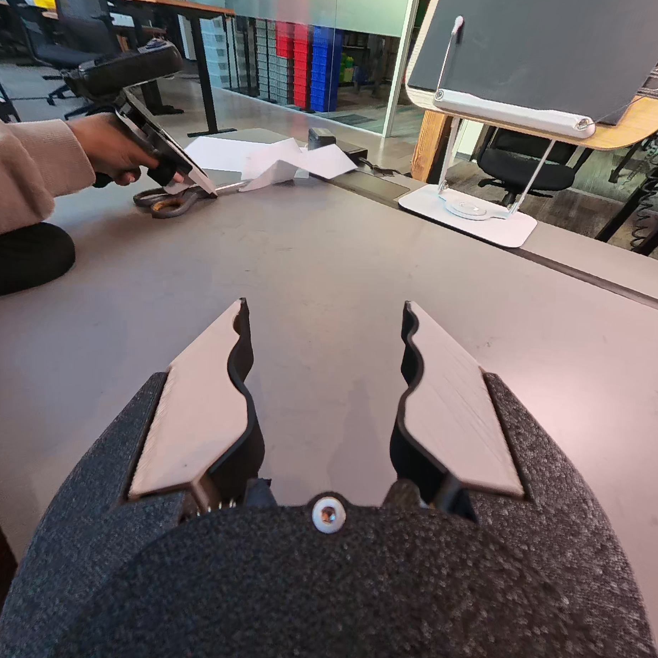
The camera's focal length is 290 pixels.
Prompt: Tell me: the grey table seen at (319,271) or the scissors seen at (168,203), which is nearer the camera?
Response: The grey table is closest.

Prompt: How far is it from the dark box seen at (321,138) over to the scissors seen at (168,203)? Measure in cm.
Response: Estimated: 35.1cm.

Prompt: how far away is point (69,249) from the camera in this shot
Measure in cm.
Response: Depth: 33.0cm.

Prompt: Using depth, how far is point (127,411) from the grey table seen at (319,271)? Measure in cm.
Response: Somewhere around 31.0cm.

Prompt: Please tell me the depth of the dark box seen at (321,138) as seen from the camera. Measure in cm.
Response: Somewhere near 60.6cm.

